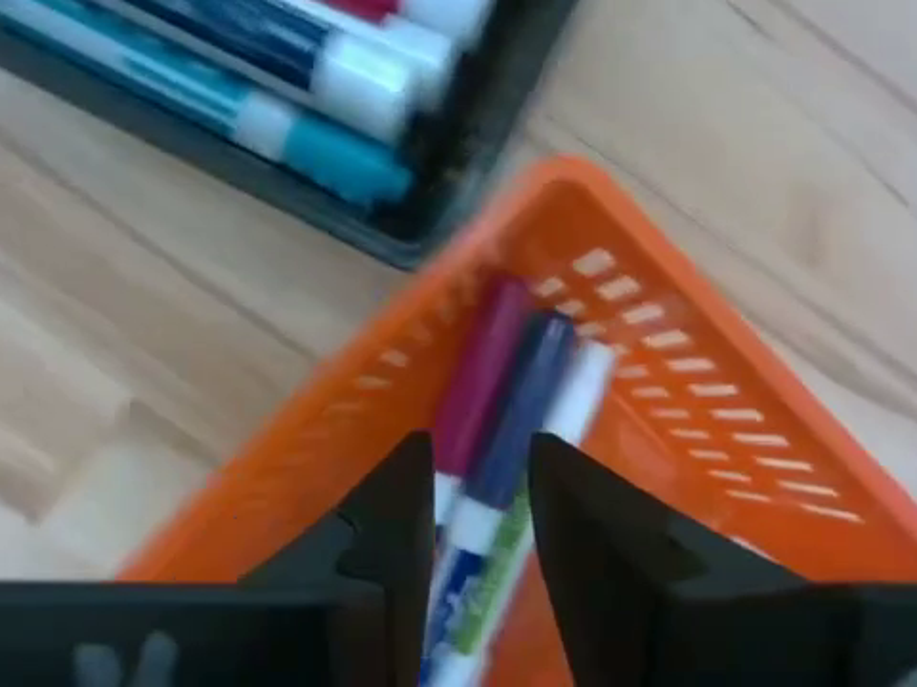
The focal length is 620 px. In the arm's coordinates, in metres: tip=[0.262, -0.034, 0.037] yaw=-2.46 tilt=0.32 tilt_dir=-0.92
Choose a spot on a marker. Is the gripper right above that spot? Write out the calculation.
Marker: at (478, 556)
Where the gripper would land: (470, 428)
Error right in the image ≈ 0.001 m
Error up in the image ≈ -0.027 m
Image right, in the arm's axes = (cos(yaw), sin(yaw)) = (cos(-2.46), sin(-2.46)) = (-0.777, -0.630)
Image up, in the arm's axes = (-sin(yaw), cos(yaw)) = (0.630, -0.777)
Move = error right × image right + error up × image up = 0.001 × (-0.777, -0.630) + (-0.027) × (0.630, -0.777) = (-0.018, 0.020) m
New position = tip + move = (0.262, -0.034) + (-0.018, 0.020) = (0.244, -0.014) m
Distance to move = √((-0.018)² + 0.020²) = 0.027 m
Lined up (within 0.02 m)? 0.027 ≥ 0.02, so no
